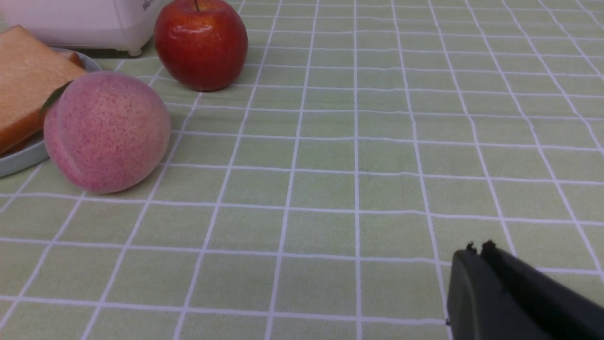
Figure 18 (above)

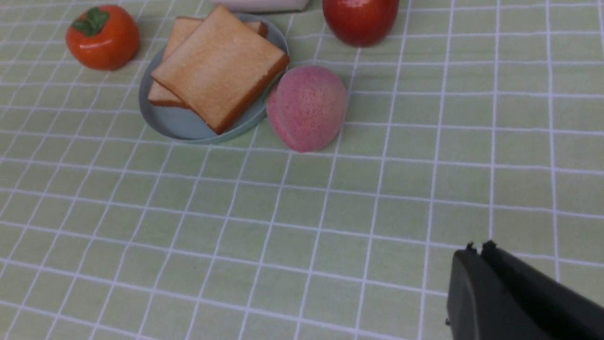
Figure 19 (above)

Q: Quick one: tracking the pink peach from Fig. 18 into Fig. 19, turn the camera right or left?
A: right
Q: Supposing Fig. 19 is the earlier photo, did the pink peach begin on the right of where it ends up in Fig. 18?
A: yes
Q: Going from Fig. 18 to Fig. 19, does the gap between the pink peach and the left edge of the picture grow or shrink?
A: grow
